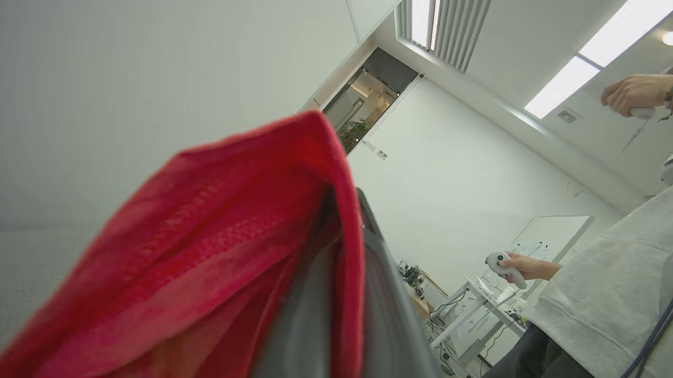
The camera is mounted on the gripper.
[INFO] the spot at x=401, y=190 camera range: 3411 millimetres
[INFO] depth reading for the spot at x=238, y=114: 927 millimetres
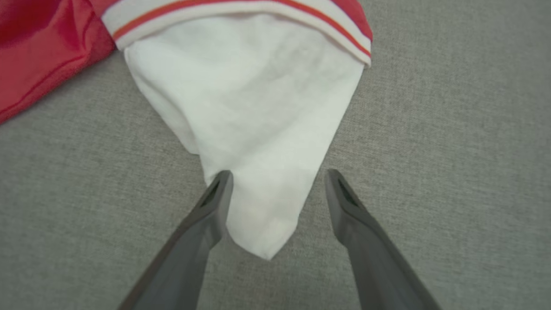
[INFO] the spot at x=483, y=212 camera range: 122 millimetres
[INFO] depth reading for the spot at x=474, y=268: 115 millimetres
